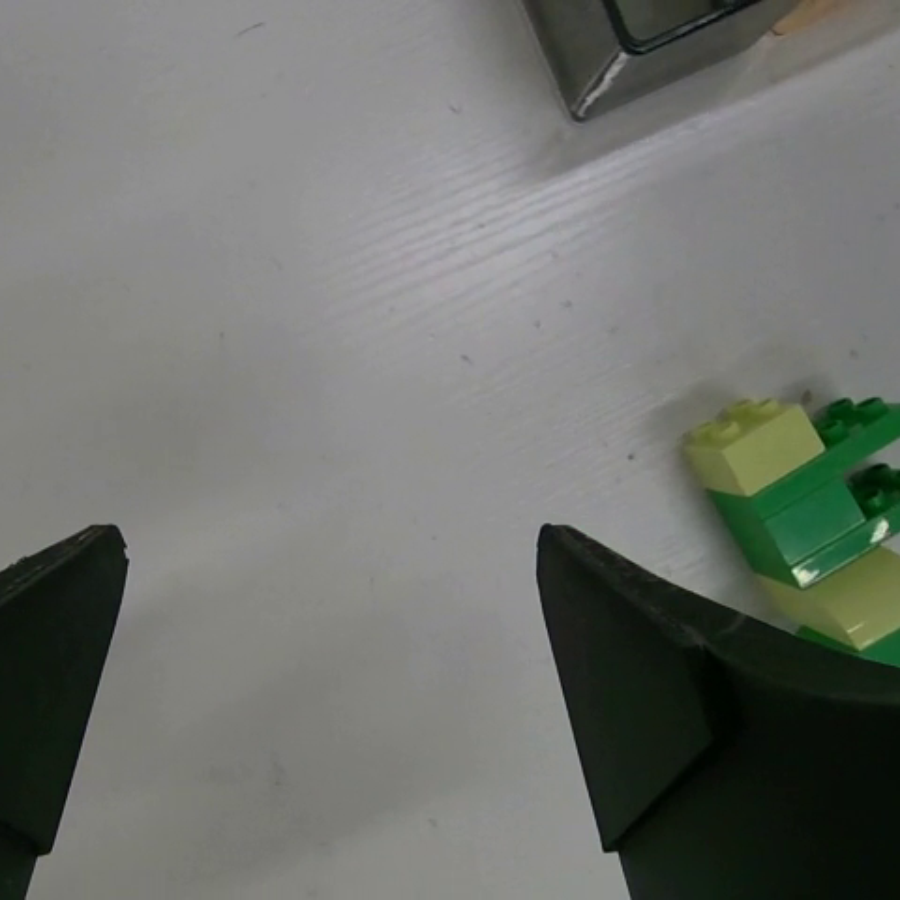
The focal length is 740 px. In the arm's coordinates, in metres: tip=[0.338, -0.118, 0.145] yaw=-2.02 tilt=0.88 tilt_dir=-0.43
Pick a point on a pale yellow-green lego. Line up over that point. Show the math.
Pale yellow-green lego: at (758, 439)
Spot straight below the gripper: (346, 500)
Offset right in the picture ~ 0.142 m
Offset up in the picture ~ 0.022 m
Picture right, in the arm's axes = (cos(yaw), sin(yaw)) = (cos(-2.02), sin(-2.02)) = (-0.434, -0.901)
Picture up, in the arm's axes = (-sin(yaw), cos(yaw)) = (0.901, -0.434)
Move = offset right * picture right + offset up * picture up = 0.142 * (-0.434, -0.901) + 0.022 * (0.901, -0.434) = (-0.042, -0.137) m
Goal = tip + move = (0.338, -0.118) + (-0.042, -0.137) = (0.296, -0.255) m
Distance to move = sqrt((-0.042)**2 + (-0.137)**2) = 0.143 m
Already lined up (within 0.02 m)? 0.143 >= 0.02, so no
